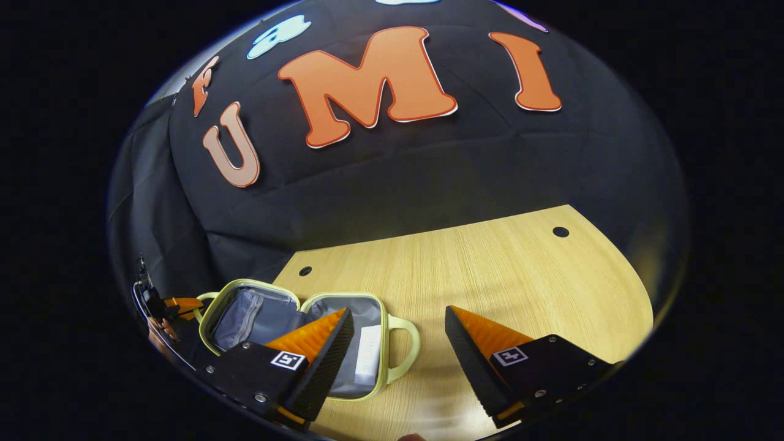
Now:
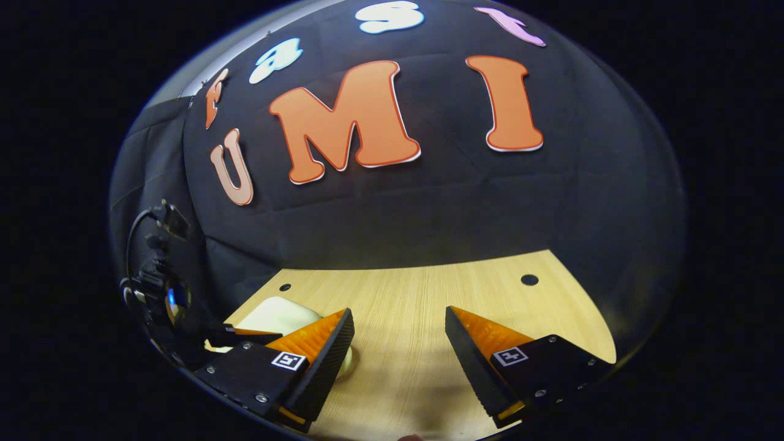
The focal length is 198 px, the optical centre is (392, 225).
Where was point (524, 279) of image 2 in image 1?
[556, 231]
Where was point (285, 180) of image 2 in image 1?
[300, 147]
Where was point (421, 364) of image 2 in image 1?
hidden
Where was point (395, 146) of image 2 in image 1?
[432, 101]
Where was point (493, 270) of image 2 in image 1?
[524, 226]
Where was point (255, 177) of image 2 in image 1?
[260, 151]
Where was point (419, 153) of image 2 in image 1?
[456, 107]
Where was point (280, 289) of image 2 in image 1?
[300, 274]
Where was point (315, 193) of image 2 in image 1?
[336, 157]
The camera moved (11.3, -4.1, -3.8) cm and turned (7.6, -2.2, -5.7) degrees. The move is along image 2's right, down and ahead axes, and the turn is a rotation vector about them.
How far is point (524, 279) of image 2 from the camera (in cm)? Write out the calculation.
Match in image 1: (556, 231)
Lens distortion: too large to triangulate
Depth ~ 43.9 cm
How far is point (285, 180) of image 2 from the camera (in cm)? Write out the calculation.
Match in image 1: (300, 147)
Lens distortion: too large to triangulate
Depth ~ 50.0 cm
